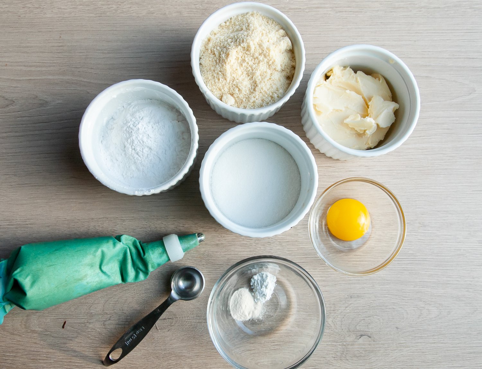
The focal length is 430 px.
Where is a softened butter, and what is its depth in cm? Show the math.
Position in the image: (354, 107)
Opposite edges: (320, 78), (384, 135)
Apparent size = √((384 - 320)² + (135 - 78)²) = 86 px
Actual size ≈ 6.7 cm
Distance from the camera = focal length · actual size / apparent size = 430 · 6.7 / 86 = 33.5 cm
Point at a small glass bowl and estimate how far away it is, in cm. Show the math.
Position in the image: (374, 238)
Opposite edges: (344, 273), (375, 181)
Apparent size = √((375 - 344)² + (273 - 181)²) = 97 px
Actual size ≈ 8.0 cm
Distance from the camera = focal length · actual size / apparent size = 430 · 8.0 / 97 = 35.5 cm
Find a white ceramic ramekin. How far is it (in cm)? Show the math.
Position in the image: (284, 142)
Opposite edges: (201, 168), (317, 180)
Apparent size = √((317 - 201)² + (180 - 168)²) = 117 px
Actual size ≈ 8.8 cm
Distance from the camera = focal length · actual size / apparent size = 430 · 8.8 / 117 = 32.3 cm
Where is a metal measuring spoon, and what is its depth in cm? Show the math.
Position in the image: (137, 333)
Opposite edges: (104, 364), (200, 271)
Apparent size = √((200 - 104)² + (364 - 271)²) = 134 px
Actual size ≈ 10.8 cm
Distance from the camera = focal length · actual size / apparent size = 430 · 10.8 / 134 = 34.7 cm
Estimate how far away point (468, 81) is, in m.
0.38
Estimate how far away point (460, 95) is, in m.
0.38
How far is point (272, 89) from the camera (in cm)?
33.4
